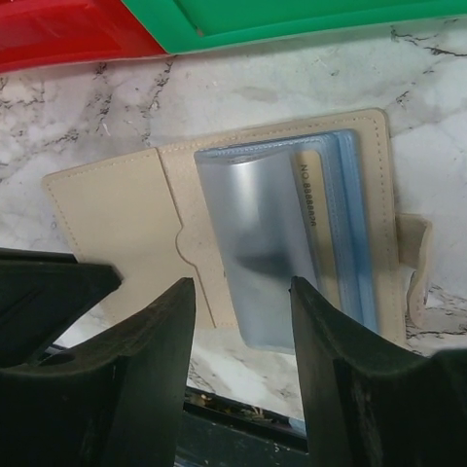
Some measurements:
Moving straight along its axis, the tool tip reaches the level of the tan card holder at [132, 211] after 5 cm.
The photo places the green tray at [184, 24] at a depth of 11 cm.
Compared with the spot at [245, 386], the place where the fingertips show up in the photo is higher.
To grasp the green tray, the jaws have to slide left.
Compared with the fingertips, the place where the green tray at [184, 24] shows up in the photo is higher.
